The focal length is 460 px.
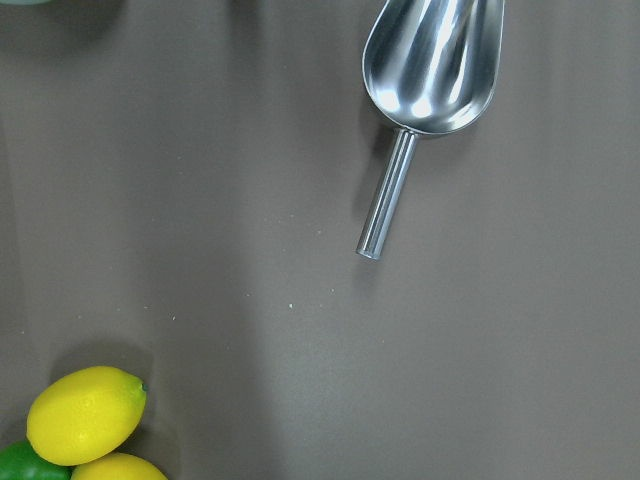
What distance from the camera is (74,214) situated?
0.373m

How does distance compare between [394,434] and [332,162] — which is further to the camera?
[394,434]

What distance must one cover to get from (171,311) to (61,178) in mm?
138

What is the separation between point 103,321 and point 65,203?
0.331 feet

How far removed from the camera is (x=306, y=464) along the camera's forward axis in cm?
40.1

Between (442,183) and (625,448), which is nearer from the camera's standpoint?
(442,183)

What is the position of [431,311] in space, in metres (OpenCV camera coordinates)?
(0.093, 0.061, 0.389)

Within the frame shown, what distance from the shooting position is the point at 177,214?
1.229 feet

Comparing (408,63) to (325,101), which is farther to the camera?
(325,101)

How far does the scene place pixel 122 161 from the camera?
0.369m

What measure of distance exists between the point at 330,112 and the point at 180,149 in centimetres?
12.3

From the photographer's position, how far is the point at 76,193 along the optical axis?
371 mm

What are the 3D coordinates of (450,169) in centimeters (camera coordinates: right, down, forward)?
(10.5, -5.6, 37.5)

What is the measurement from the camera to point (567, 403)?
40.1 cm

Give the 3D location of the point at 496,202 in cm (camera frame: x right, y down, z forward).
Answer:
(14.4, -3.0, 37.9)

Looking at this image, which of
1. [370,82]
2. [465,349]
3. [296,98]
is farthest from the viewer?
[465,349]

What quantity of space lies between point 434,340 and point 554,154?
0.182m

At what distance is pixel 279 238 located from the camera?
379 millimetres

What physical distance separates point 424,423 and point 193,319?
217 millimetres

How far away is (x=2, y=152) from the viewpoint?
0.366m

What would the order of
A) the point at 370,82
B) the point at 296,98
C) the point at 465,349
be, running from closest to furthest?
the point at 370,82, the point at 296,98, the point at 465,349

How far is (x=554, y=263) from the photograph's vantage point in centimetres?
38.7

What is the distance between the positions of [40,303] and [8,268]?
3.8 centimetres
